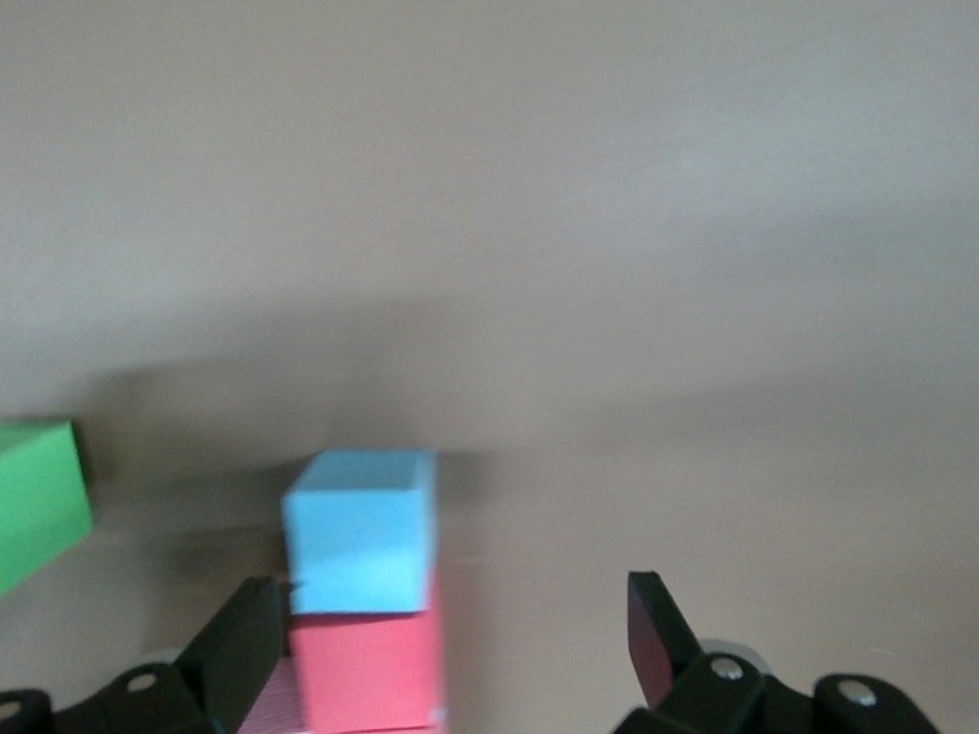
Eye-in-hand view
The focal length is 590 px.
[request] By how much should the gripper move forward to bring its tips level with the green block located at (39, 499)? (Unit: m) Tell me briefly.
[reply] About 0.127 m.
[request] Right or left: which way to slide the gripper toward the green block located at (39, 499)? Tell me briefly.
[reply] Left, that's it.
